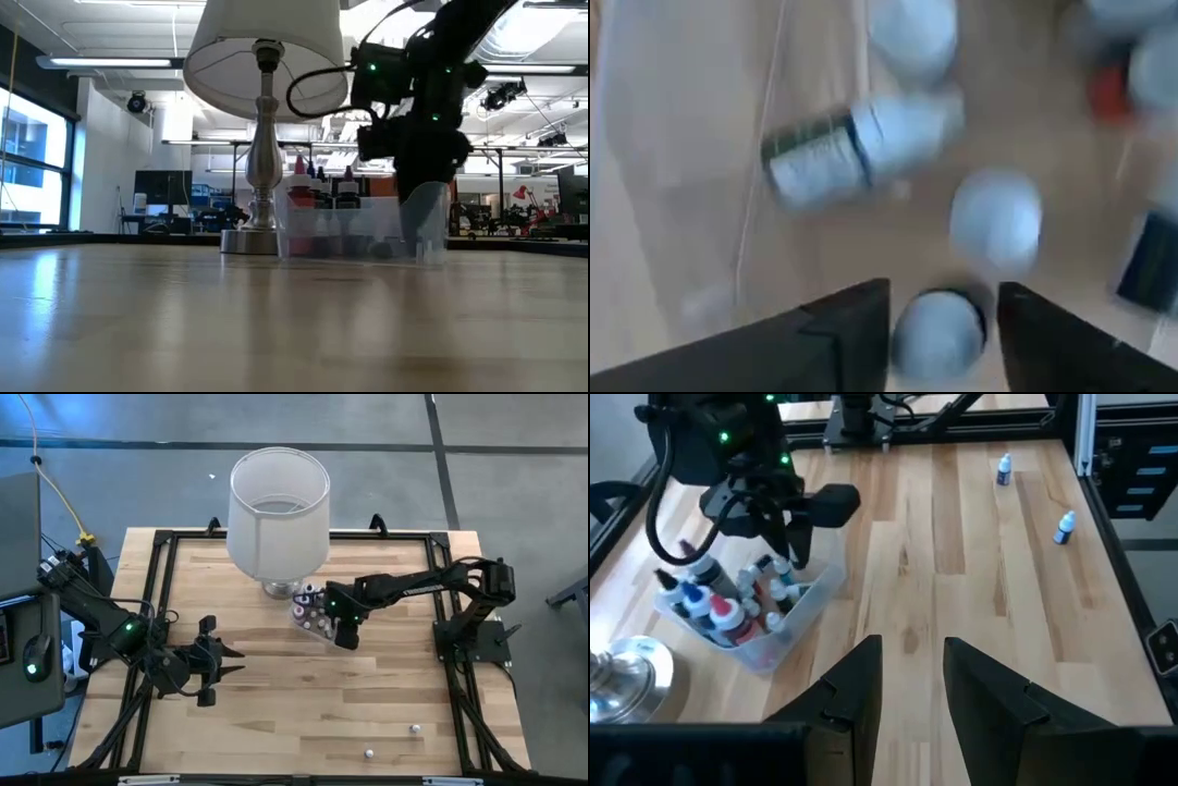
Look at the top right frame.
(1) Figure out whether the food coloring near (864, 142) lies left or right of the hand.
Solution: Left
